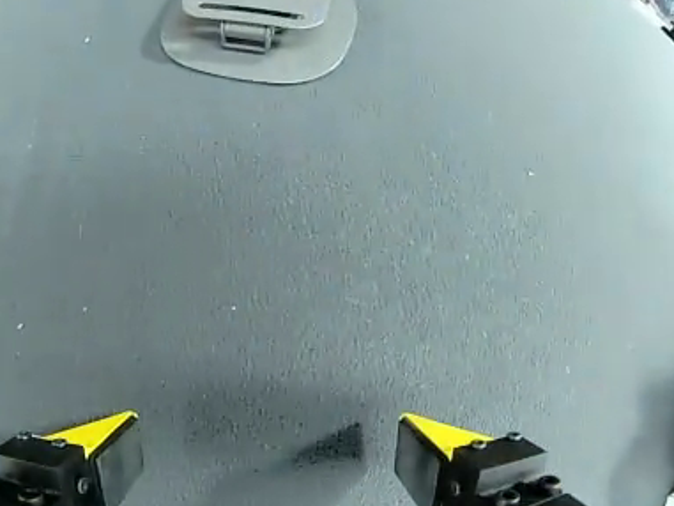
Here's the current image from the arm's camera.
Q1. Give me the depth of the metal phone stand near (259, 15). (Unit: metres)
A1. 0.120m.

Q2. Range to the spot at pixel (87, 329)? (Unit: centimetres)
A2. 10.3cm.

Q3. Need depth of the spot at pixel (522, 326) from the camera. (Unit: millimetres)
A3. 133mm.

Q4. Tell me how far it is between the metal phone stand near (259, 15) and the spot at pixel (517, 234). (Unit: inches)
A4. 5.2in.

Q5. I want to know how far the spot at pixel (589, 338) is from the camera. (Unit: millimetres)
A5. 140mm.

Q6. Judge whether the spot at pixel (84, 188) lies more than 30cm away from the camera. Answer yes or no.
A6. No.

